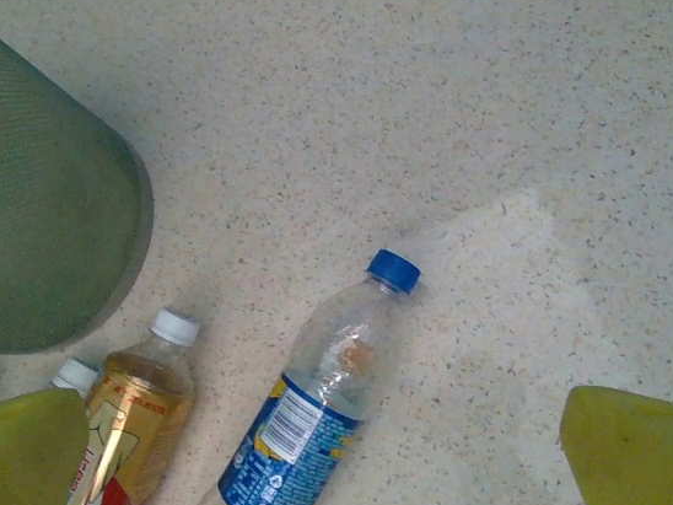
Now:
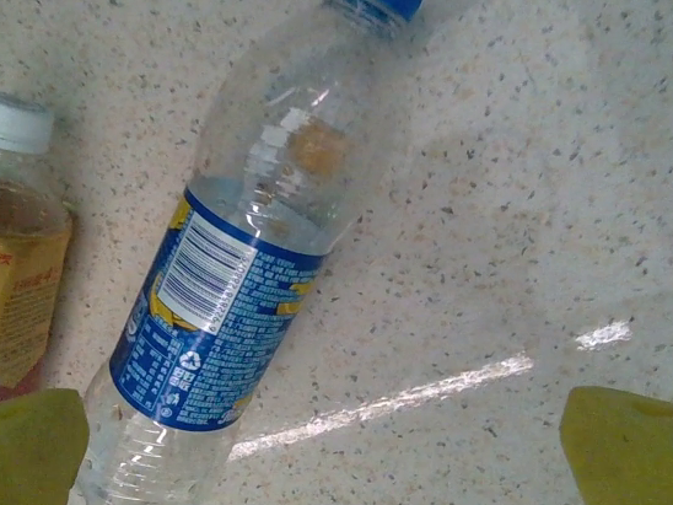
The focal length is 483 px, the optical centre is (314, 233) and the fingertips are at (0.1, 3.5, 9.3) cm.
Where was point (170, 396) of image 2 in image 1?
out of view
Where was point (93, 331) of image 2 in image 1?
[190, 473]
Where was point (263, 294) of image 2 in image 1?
[323, 440]
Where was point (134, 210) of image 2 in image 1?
[234, 387]
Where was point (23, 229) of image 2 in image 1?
[174, 392]
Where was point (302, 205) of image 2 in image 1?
[347, 390]
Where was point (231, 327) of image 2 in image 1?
[303, 460]
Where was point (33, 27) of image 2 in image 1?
[190, 270]
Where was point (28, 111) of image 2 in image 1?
[189, 321]
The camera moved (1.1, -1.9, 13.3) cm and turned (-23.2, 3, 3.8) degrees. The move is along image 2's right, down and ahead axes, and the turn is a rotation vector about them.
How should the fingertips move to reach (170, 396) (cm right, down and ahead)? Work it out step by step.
Match in image 1: out of view, so can't triangulate
Estimated depth ≈ 16.2 cm
Right of the camera = (x - centre x) · depth / focal length = (170 - 314) · 16.2 / 483 = -4.8 cm
Down from the camera = (y - centre y) · depth / focal length = (396 - 233) · 16.2 / 483 = 5.5 cm
From the fingertips = (right, down, depth) - fingertips = (-4.8, 5.5, 16.2) - (0.1, 3.5, 9.3) = (-4.9, 2.0, 6.9) cm
Is that point where the fingertips would close? no
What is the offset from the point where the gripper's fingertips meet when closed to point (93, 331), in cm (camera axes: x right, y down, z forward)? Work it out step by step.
Match in image 1: (190, 473)
Lens distortion: small
With the camera's turn undone = (190, 473) rotated by (23.2, -3, -3.8) degrees = (186, 269)
Shift in x = 186 - 93 = 93 px
Pixels from centre = 186 - 314 = -128 px
Depth = (focal length · move right - pixels from centre · move ahead) / shift = (483 · 1.1 - (-128) · 13.3) / 93 = (531.3 - (-1702.4)) / 93 = 2233.7 / 93 = 24.0 cm
Right of the camera = (x - centre x) · depth / focal length = (93 - 314) · 24.0 / 483 = -11.0 cm
Down from the camera = (y - centre y) · depth / focal length = (331 - 233) · 24.0 / 483 = 4.9 cm
From the fingertips = (right, down, depth) - fingertips = (-11.0, 4.9, 24.0) - (0.1, 3.5, 9.3) = (-11.1, 1.4, 14.7) cm
Is that point where the fingertips would close? no
